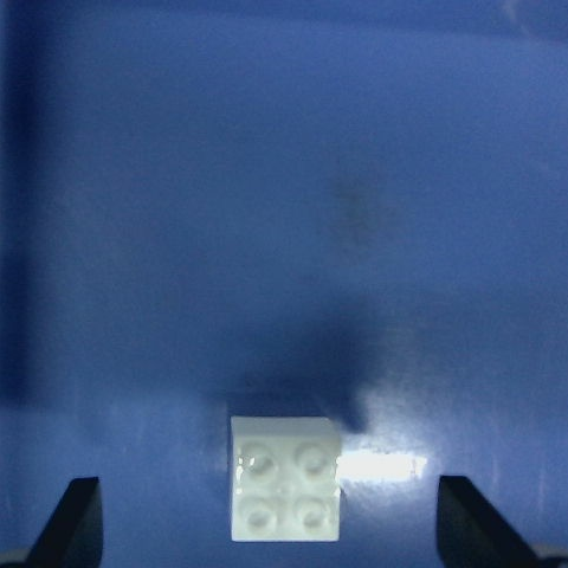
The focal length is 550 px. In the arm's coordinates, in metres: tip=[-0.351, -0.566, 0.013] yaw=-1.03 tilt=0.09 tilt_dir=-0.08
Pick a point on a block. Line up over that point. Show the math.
Block: pixel (285, 485)
Spot straight below the gripper: (271, 483)
Offset right in the image ≈ 0.004 m
Offset up in the image ≈ -0.001 m
Image right, in the arm's axes = (cos(yaw), sin(yaw)) = (cos(-1.03), sin(-1.03)) = (0.515, -0.857)
Image up, in the arm's axes = (-sin(yaw), cos(yaw)) = (0.857, 0.515)
Move = offset right × image right + offset up × image up = 0.004 × (0.515, -0.857) + (-0.001) × (0.857, 0.515) = (0.001, -0.004) m
Target = tip + move = (-0.351, -0.566) + (0.001, -0.004) = (-0.350, -0.570) m
Distance to move = √(0.001² + (-0.004)²) = 0.004 m
Lined up before moving (within 0.02 m)? 0.004 < 0.02, so yes
